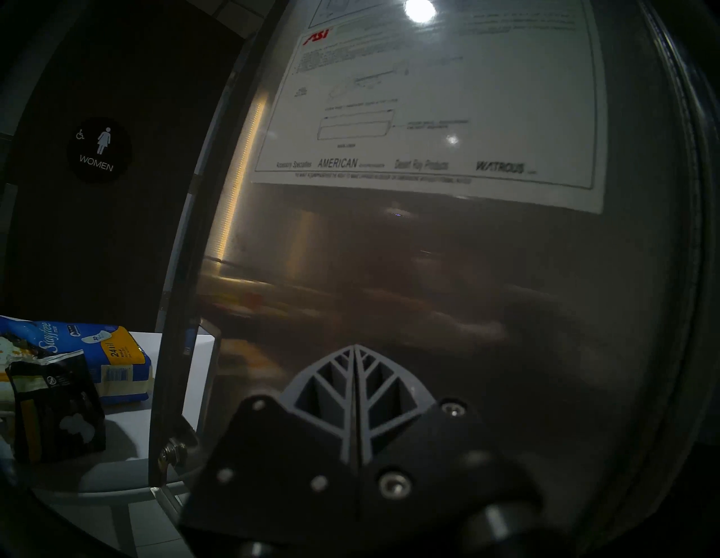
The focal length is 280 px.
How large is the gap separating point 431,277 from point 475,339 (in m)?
0.031

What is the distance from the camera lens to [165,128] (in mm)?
1174

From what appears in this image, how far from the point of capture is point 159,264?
4.306 feet

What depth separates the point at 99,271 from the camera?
3.557 feet

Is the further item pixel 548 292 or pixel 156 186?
pixel 156 186

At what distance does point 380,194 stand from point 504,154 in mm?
59

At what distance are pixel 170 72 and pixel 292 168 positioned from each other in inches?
61.48

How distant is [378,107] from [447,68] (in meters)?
0.041

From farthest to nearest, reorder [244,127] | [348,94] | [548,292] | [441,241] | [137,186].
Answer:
[137,186] → [244,127] → [348,94] → [441,241] → [548,292]

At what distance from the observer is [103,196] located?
1.031 meters

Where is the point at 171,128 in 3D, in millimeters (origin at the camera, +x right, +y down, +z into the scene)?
(-905, -732, 1196)

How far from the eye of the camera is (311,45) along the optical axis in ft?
0.608

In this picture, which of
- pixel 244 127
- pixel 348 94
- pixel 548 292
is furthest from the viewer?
pixel 244 127

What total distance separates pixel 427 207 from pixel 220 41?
1.821 m

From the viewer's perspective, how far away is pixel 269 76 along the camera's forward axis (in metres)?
0.208

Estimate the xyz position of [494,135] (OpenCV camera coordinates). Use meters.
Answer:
(0.060, -0.061, 0.110)

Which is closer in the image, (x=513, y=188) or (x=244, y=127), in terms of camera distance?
(x=513, y=188)

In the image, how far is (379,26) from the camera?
0.503ft

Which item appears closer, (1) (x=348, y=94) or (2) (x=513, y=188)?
(2) (x=513, y=188)

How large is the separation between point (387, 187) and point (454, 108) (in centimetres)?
4.9

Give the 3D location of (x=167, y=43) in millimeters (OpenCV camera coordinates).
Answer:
(-908, -1133, 1029)

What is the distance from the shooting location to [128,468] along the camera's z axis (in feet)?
0.767

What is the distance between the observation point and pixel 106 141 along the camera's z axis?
97.8cm
